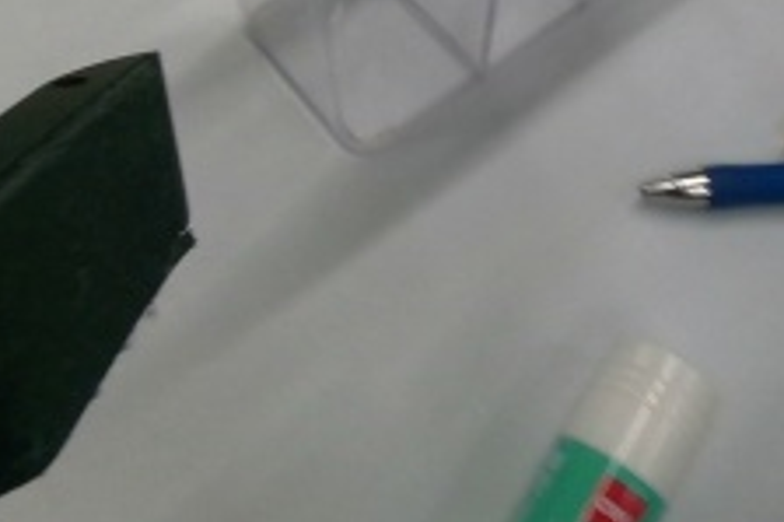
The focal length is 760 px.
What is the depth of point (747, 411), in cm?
17.7
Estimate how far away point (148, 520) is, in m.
0.158
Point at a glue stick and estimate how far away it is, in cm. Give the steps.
Pixel: (631, 432)
Edges: (550, 452), (664, 513)
Size in pixels = sqrt((664 - 550)^2 + (513 - 452)^2) = 129 px
True size: about 2.5 cm
Depth = focal length * true size / size in pixels = 760 * 2.5 / 129 = 14.7 cm
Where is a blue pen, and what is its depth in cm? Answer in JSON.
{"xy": [719, 187], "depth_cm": 19.4}
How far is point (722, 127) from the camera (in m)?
0.213
